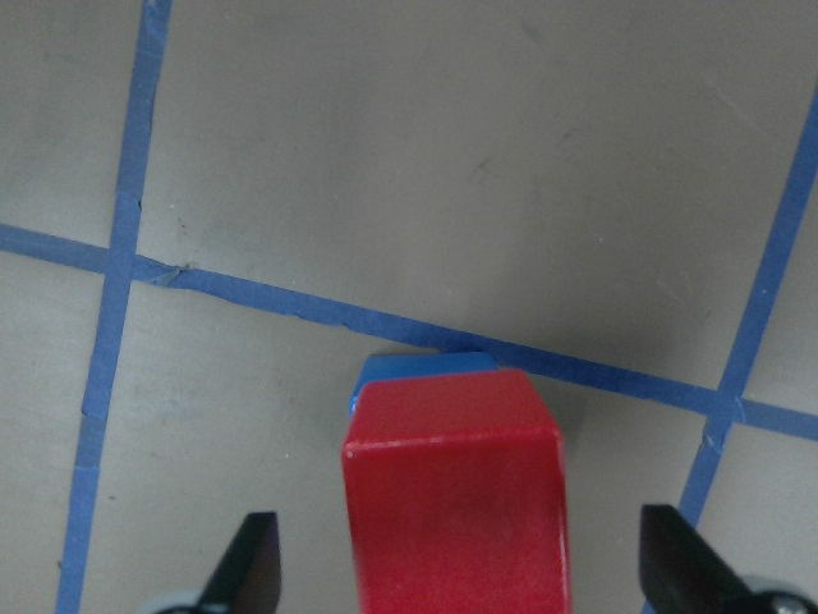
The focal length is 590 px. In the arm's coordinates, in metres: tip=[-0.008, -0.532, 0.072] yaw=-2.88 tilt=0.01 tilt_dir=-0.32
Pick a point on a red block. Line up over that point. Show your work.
Red block: at (454, 500)
Spot straight below the gripper: (455, 521)
Offset right in the image ≈ -0.001 m
Offset up in the image ≈ 0.017 m
Image right, in the arm's axes = (cos(yaw), sin(yaw)) = (cos(-2.88), sin(-2.88)) = (-0.966, -0.259)
Image up, in the arm's axes = (-sin(yaw), cos(yaw)) = (0.259, -0.966)
Move = offset right · image right + offset up · image up = -0.001 · (-0.966, -0.259) + 0.017 · (0.259, -0.966) = (0.005, -0.016) m
Goal = tip + move = (-0.008, -0.532) + (0.005, -0.016) = (-0.003, -0.548) m
Distance to move = √(0.005² + (-0.016)²) = 0.017 m
Lined up before moving (within 0.02 m)? 0.017 < 0.02, so yes
